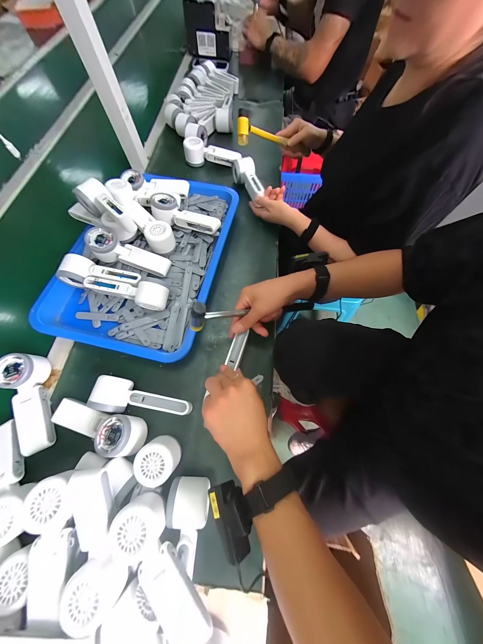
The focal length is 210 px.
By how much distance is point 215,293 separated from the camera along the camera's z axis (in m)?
0.487

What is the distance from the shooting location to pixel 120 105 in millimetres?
514

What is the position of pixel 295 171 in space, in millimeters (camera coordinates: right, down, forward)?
(302, -839, 1189)

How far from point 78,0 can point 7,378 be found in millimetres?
693

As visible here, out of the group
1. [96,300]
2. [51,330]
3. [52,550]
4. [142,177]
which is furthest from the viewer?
[142,177]

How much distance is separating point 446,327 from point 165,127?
0.971 m

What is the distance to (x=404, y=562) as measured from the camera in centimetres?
92.6

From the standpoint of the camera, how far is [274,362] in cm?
42.3

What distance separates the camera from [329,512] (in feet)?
1.512

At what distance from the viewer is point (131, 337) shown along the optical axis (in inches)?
17.00

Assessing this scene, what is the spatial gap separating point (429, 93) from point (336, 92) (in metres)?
0.940

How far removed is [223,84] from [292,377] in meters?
1.081

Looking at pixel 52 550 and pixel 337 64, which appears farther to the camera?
pixel 337 64

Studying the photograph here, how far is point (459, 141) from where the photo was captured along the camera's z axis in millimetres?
311

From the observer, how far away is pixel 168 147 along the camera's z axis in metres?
0.686

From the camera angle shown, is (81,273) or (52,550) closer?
(52,550)

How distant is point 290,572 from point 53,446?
40.4 cm

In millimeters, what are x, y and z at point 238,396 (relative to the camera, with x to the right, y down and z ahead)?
(-4, 97, 274)

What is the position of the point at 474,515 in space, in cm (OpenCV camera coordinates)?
(23.7, 19.7, 21.6)

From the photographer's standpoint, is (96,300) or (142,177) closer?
(96,300)

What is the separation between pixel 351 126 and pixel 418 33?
0.233 m

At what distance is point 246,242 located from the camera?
538mm

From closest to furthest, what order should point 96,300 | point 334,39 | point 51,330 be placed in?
point 51,330 < point 96,300 < point 334,39
